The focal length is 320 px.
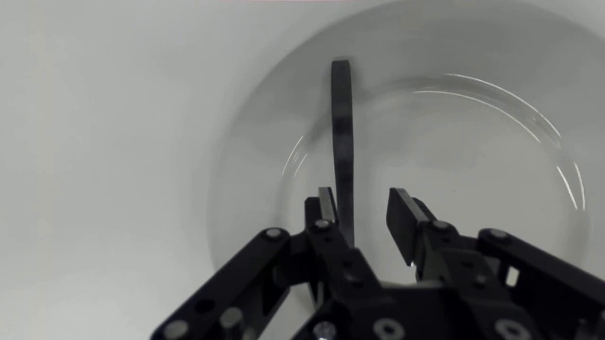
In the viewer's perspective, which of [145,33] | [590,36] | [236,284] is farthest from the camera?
[145,33]

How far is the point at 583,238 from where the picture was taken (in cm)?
18.9

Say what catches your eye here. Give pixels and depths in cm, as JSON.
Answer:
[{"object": "plate", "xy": [491, 156], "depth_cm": 19.3}]

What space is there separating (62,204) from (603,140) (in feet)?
1.155

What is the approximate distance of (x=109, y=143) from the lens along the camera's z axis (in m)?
0.231

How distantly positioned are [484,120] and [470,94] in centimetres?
1.7

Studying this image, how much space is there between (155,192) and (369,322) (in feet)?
0.653

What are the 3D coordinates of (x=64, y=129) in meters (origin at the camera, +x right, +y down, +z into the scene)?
(-0.169, -0.029, 0.235)

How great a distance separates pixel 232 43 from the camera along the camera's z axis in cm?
20.9

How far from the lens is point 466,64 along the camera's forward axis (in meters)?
0.186

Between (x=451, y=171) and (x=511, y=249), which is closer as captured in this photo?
(x=511, y=249)

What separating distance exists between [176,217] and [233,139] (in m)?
0.077

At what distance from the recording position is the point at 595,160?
0.591 feet

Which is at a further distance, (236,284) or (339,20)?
(339,20)

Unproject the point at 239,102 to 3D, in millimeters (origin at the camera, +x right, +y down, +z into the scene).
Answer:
(-38, -45, 214)

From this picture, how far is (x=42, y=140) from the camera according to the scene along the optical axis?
238 mm

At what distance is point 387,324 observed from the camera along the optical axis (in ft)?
0.230

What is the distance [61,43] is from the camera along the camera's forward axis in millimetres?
226
